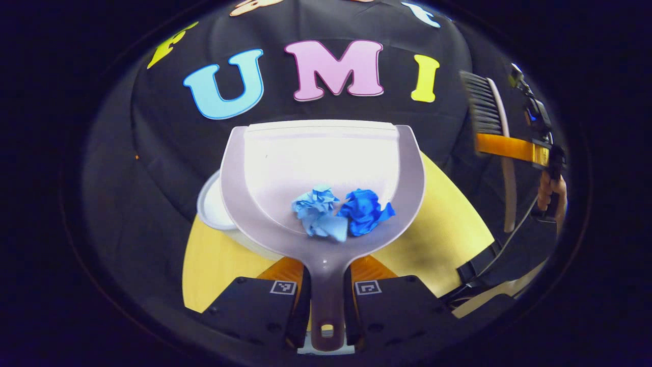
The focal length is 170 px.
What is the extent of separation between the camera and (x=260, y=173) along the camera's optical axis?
0.165 meters

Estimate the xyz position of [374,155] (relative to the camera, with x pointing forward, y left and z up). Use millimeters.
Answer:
(170, -54, 37)

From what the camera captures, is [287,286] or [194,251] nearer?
[287,286]

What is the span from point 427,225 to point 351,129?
326 millimetres

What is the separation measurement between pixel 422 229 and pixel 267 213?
0.343 m

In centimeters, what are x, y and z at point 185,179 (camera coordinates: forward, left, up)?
(63.2, 74.8, 3.6)

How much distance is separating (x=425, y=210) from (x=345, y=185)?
315 mm

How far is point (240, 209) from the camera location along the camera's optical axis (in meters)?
0.131

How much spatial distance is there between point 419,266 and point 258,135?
38.1cm

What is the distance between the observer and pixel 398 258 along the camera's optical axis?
28.7 centimetres

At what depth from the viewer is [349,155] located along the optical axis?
170 mm

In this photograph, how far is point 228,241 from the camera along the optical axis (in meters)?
0.338

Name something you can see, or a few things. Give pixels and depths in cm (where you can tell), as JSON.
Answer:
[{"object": "white garbage bin", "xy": [210, 204]}, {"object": "broom", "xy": [484, 107]}, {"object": "light blue paper ball", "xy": [318, 219]}, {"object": "yellow table", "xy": [448, 224], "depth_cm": 31.3}, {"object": "dark blue paper ball", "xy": [365, 211]}, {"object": "grey dustpan", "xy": [326, 153], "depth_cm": 17.0}]

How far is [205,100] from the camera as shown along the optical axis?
16.98 inches

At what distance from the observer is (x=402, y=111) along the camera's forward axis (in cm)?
62.4

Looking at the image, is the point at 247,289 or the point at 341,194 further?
the point at 341,194

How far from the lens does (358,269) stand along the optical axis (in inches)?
3.71

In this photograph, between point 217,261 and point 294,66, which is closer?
point 217,261
